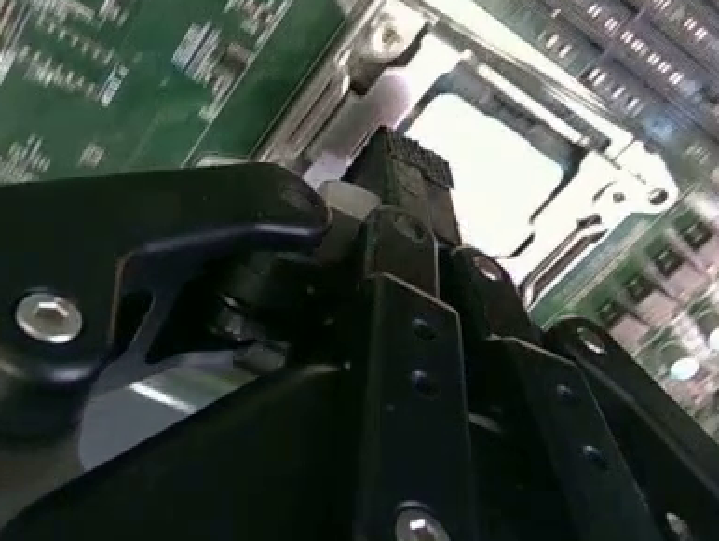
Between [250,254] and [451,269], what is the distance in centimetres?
3.9

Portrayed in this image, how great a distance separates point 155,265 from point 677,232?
0.492ft

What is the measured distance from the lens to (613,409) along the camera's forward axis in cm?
11.2

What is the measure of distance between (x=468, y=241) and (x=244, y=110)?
0.206ft

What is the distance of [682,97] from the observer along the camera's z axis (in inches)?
6.66

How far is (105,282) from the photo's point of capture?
8.1cm

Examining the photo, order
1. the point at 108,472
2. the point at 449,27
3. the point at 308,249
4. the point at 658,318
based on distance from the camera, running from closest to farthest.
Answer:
the point at 108,472
the point at 308,249
the point at 449,27
the point at 658,318

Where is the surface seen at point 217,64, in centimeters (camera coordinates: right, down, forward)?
(-3.1, -4.5, 15.9)

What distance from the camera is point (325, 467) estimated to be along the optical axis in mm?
78

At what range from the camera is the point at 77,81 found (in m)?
0.159

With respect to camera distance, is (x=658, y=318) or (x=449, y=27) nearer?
(x=449, y=27)

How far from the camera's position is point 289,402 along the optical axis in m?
0.084

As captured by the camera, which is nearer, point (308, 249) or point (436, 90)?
point (308, 249)

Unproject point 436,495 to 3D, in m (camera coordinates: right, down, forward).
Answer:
(0.007, 0.021, 0.072)

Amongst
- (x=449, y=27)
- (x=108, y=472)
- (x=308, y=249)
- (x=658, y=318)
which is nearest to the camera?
(x=108, y=472)

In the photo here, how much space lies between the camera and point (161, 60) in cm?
15.7

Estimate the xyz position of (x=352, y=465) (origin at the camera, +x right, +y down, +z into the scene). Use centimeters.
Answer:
(-0.1, 1.9, 7.3)

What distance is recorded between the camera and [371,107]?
0.525 feet

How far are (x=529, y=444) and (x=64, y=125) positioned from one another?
5.01 inches

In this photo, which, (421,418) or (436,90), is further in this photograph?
(436,90)

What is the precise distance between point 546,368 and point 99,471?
0.199ft

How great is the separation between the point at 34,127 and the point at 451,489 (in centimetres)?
13.5

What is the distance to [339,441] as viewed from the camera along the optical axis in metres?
0.080
